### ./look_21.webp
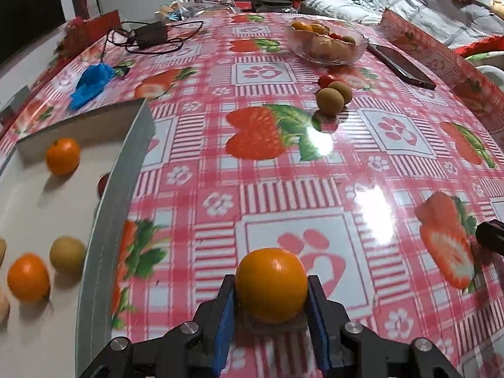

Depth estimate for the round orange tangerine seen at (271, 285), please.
9.6 cm
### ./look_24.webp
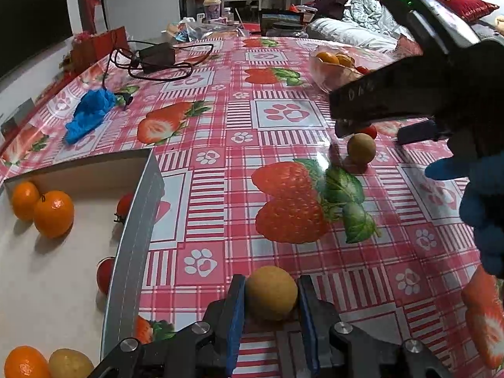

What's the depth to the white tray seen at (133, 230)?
11.3 cm
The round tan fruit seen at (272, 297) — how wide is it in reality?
2.3 cm
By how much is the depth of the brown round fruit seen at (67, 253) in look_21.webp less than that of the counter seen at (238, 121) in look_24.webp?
11.8 cm
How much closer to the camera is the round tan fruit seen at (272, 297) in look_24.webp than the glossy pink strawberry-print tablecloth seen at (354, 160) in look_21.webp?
7.7 cm
